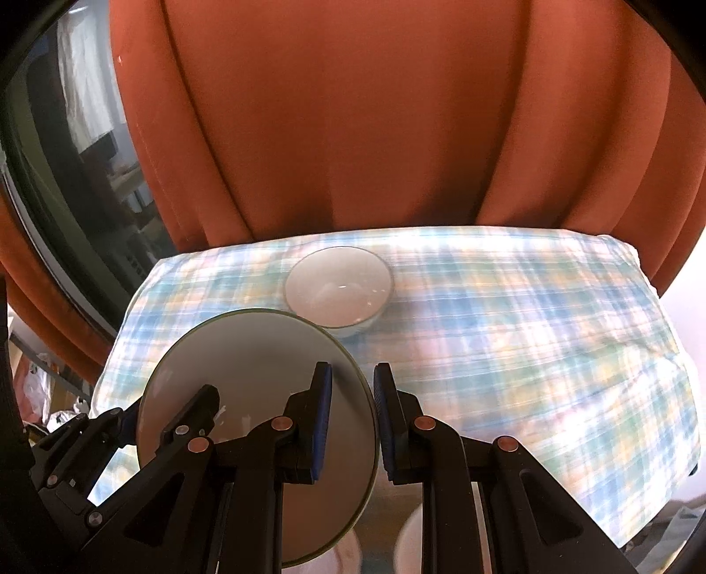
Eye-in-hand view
Question: The spot at pixel 199,270 to the spot at pixel 366,239, how far? Report lengths in m. Reply in plain English.
Answer: The spot at pixel 199,270 and the spot at pixel 366,239 sit about 0.307 meters from each other.

Question: 0.13 meters: is the spot at pixel 460,382 farther than that from the camera? Yes or no?
Answer: yes

Question: So how far away from us is the spot at pixel 317,184 in this picture? Report lengths in m. Reply in plain English.
Answer: The range from the camera to the spot at pixel 317,184 is 0.406 meters.

Question: Is the spot at pixel 186,342 or the spot at pixel 404,245 the nearer one? Reply in plain English.
Answer: The nearer to the camera, of the spot at pixel 186,342 and the spot at pixel 404,245, is the spot at pixel 186,342.

Question: i need the depth for the spot at pixel 161,323
Report lengths in m. Reply in plain English.
Answer: The range from the camera to the spot at pixel 161,323 is 0.371 meters.

Question: Could you tell me how far apart the spot at pixel 404,245 and the spot at pixel 161,323 really are? Report lengths in m. Reply in plain English.
Answer: The real-world distance between the spot at pixel 404,245 and the spot at pixel 161,323 is approximately 0.429 meters.

Question: Tell me how far into the scene the spot at pixel 199,270 sits, measured from the camera. Report lengths in m. Reply in plain English.
Answer: The depth of the spot at pixel 199,270 is 0.443 meters.

Question: Next, the distance between the spot at pixel 460,382 and the spot at pixel 317,184. Report lengths in m. Reply in plain English.
Answer: The segment joining the spot at pixel 460,382 and the spot at pixel 317,184 has a length of 0.355 meters.

